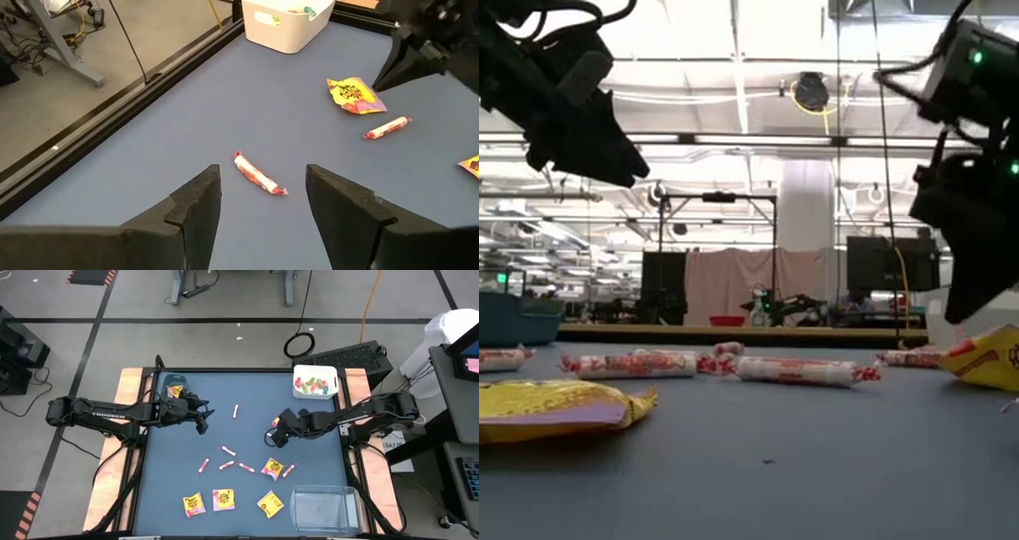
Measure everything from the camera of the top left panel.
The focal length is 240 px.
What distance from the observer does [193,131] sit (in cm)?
35.0

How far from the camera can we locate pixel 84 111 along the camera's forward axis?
5.366ft

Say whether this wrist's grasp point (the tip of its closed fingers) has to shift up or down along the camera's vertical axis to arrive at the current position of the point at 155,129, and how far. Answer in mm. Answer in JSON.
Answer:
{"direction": "up", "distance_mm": 31}

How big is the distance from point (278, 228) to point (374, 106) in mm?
245

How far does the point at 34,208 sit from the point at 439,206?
0.46 m

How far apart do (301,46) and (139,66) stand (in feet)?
5.89

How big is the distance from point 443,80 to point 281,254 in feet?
1.36

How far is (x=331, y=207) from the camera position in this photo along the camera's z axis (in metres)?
0.08

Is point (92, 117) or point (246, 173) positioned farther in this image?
point (92, 117)

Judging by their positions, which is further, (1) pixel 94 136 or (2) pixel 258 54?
(2) pixel 258 54

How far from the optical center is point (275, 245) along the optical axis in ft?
0.81

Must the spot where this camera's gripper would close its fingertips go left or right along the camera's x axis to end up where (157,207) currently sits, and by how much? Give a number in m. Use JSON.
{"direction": "left", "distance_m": 0.034}

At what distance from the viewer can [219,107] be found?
1.251 ft

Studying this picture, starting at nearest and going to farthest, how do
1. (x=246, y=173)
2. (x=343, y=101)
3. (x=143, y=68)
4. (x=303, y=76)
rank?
1. (x=246, y=173)
2. (x=343, y=101)
3. (x=303, y=76)
4. (x=143, y=68)

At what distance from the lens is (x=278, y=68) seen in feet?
1.47

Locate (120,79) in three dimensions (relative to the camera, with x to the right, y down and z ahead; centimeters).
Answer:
(-93.3, -44.9, 186.7)

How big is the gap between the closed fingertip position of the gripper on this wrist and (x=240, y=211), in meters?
0.17

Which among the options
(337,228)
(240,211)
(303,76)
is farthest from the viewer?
(303,76)

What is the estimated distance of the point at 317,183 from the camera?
9.2 centimetres

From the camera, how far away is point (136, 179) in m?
0.30

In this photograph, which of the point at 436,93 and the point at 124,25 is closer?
the point at 436,93

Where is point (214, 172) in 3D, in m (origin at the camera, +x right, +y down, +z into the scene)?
(-0.010, 0.014, 0.094)

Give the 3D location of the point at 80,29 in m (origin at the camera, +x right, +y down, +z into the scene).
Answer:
(-1.563, -1.044, 2.330)

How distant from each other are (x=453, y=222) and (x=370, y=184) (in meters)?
0.09

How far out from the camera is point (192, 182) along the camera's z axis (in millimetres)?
85

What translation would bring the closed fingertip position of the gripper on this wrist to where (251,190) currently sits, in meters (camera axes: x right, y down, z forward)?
(0.002, 0.044, 0.179)

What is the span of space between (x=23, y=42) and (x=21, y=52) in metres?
0.14
